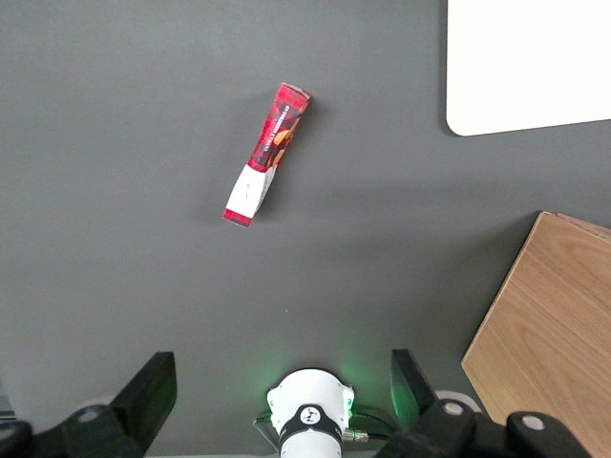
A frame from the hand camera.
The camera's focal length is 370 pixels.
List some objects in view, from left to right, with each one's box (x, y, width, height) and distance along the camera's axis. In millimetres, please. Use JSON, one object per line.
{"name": "red and white packet", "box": [222, 83, 89, 144], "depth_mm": 491}
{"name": "white rectangular board", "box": [447, 0, 164, 135], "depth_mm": 567}

